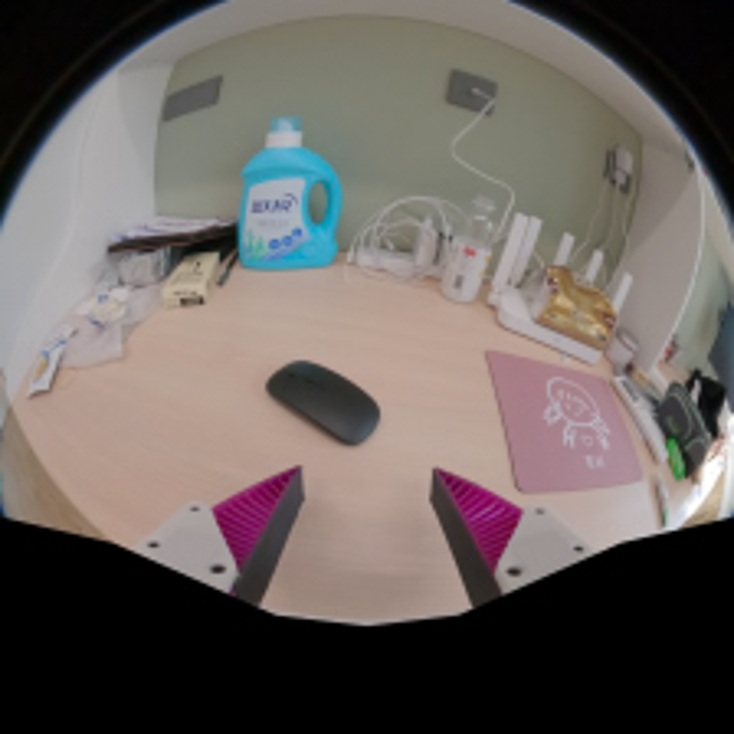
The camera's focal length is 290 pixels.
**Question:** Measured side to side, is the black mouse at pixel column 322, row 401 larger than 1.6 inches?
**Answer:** yes

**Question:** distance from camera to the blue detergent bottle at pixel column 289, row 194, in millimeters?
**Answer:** I'd estimate 383 millimeters.

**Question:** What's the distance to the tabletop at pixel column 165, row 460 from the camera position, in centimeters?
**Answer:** Maybe 19.3 centimeters.

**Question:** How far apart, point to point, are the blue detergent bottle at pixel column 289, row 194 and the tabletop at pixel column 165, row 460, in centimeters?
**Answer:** Best guess: 40.4 centimeters.

